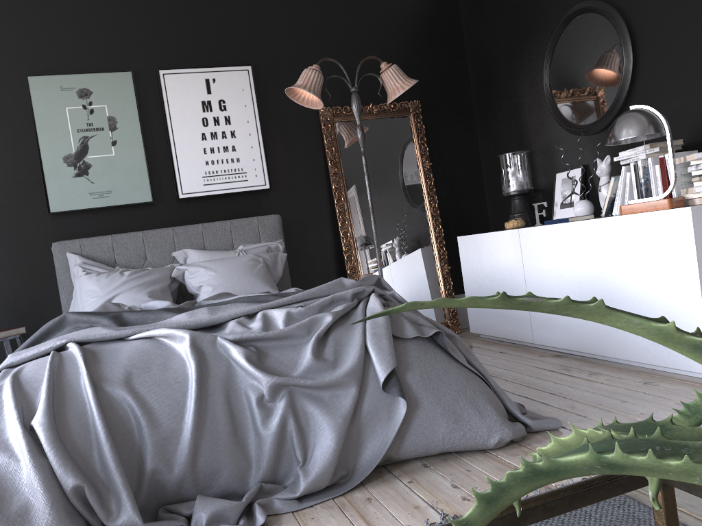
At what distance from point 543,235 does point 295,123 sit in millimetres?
2426

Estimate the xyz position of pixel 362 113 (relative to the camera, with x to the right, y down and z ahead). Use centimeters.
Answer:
(10, -146, 549)

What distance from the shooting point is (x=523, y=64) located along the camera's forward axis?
507 centimetres

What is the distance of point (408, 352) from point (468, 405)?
33cm

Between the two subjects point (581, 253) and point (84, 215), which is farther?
point (84, 215)

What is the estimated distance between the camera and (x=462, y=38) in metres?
5.86

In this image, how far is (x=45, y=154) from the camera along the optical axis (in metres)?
4.69

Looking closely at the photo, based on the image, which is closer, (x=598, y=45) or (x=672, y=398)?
(x=672, y=398)

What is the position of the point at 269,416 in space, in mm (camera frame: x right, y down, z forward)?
(-319, 556, 2386)

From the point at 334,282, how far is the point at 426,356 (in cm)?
65

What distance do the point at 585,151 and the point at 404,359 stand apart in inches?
109

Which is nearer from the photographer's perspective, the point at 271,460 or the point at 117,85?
the point at 271,460

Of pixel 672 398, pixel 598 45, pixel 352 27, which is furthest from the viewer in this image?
pixel 352 27

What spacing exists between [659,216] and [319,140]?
3076mm

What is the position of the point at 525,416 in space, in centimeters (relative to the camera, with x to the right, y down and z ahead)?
(82, 66, 285)

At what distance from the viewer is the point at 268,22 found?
5.28m

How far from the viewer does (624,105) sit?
13.5 ft

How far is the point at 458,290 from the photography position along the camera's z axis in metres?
5.84

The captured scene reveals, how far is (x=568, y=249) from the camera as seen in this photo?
388 cm

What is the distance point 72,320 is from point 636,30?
3.79 m

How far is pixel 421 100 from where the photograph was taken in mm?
5726

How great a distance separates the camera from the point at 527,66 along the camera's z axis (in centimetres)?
502

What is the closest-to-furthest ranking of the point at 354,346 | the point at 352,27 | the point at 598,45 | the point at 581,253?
the point at 354,346 → the point at 581,253 → the point at 598,45 → the point at 352,27
